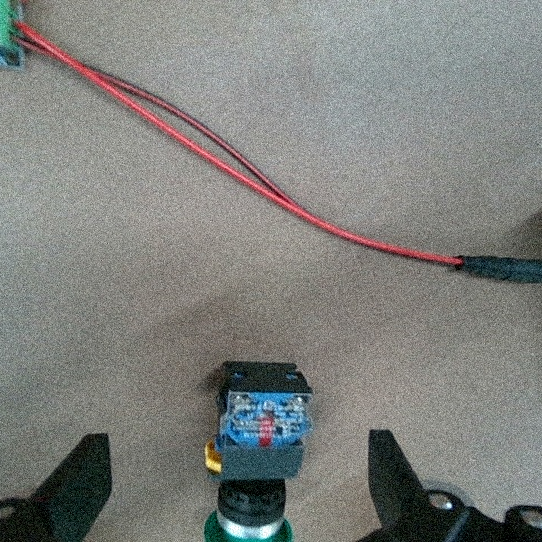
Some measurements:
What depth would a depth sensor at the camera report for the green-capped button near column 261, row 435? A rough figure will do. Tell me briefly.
Roughly 17 centimeters from the viewpoint.
